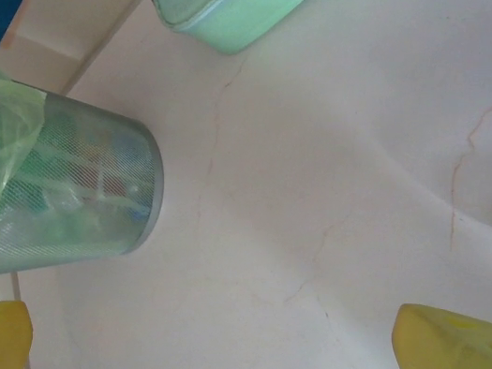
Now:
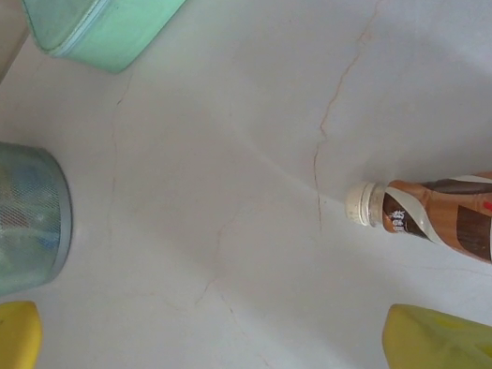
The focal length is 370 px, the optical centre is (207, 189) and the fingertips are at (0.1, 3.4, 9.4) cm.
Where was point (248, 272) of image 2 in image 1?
[354, 278]
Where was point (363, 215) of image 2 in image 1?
out of view
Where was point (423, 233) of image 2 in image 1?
out of view
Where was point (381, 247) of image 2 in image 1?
out of view
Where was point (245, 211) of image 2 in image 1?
[359, 214]
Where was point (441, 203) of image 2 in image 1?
out of view
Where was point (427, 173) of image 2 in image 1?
out of view
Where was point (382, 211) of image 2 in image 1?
out of view
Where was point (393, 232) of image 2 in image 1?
out of view
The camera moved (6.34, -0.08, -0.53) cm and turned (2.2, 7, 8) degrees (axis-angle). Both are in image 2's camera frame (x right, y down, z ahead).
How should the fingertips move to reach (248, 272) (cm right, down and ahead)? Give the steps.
Same point in image 1: (354, 278)
Lens distortion: small
Without the rotation = (354, 278) rotated by (-2.2, -7, -8) degrees = (316, 271)
Disparity in x = 316 - 248 = 68 px
Pixels from centre = 316 - 207 = 109 px
Depth = (focal length * move right - pixels from centre * move ahead) / disparity = (370 * 6.34 - 109 * (-0.53)) / 68 = (2345.8 - (-57.77)) / 68 = 2403.57 / 68 = 35.3 cm
Right of the camera = (x - centre x) * depth / focal length = (248 - 207) * 35.3 / 370 = 3.9 cm
Down from the camera = (y - centre y) * depth / focal length = (272 - 189) * 35.3 / 370 = 7.9 cm
Offset = (right, down, depth) - fingertips = (3.9, 7.9, 35.3) - (0.1, 3.4, 9.4) = (3.8, 4.5, 25.9) cm
Between the fingers? no
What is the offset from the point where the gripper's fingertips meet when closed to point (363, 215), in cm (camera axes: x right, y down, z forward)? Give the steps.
Same point in image 1: out of view, so can't triangulate
Depth by eye ~ 26.1 cm
Right of the camera = (x - centre x) * depth / focal length = (363 - 207) * 26.1 / 370 = 11.0 cm
Down from the camera = (y - centre y) * depth / focal length = (215 - 189) * 26.1 / 370 = 1.8 cm
Offset = (right, down, depth) - fingertips = (11.0, 1.8, 26.1) - (0.1, 3.4, 9.4) = (10.9, -1.6, 16.7) cm
Between the fingers? no
